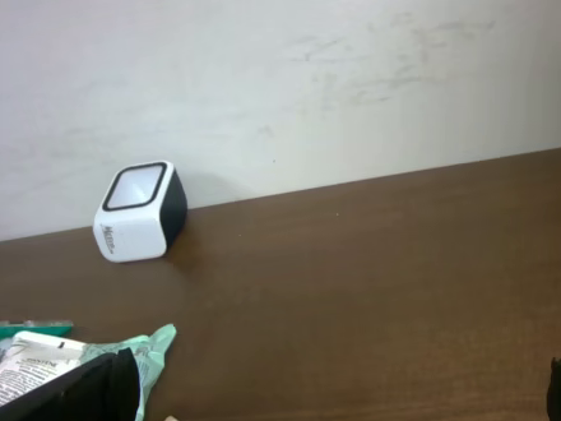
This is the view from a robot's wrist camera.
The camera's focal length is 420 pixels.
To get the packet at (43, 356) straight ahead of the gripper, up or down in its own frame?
Down.
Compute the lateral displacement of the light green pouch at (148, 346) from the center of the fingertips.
Left by 0.164 meters.
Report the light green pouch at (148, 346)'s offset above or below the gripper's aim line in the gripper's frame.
Down by 0.175 meters.
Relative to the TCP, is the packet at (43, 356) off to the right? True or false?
False.
